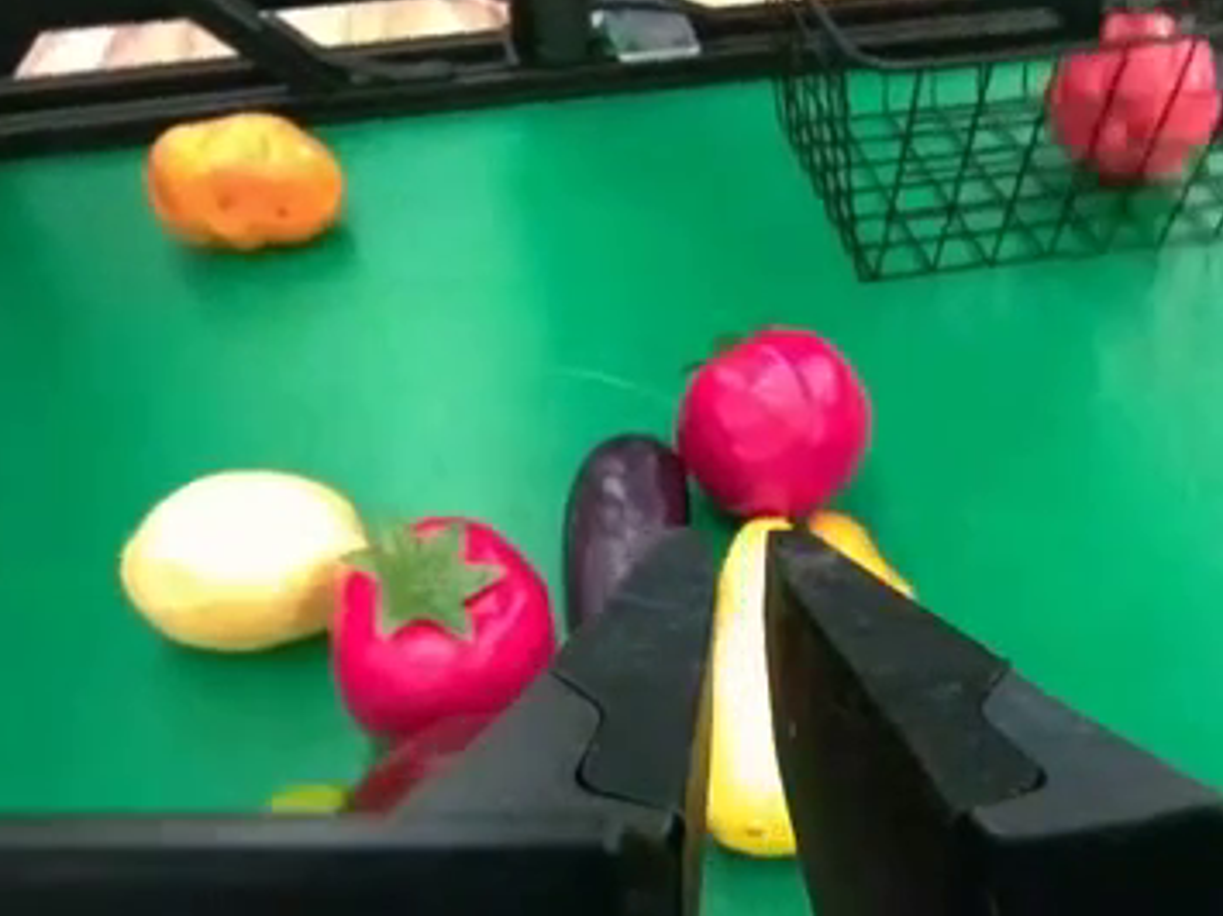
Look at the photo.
A crop window starts centred on the image; to move it farther from the smooth orange oval toy fruit at (x=239, y=177), should it slide right or left? Right.
To move the view from the smooth orange oval toy fruit at (x=239, y=177) over to the tomato at (x=776, y=408), should the camera pan left or right? Right.
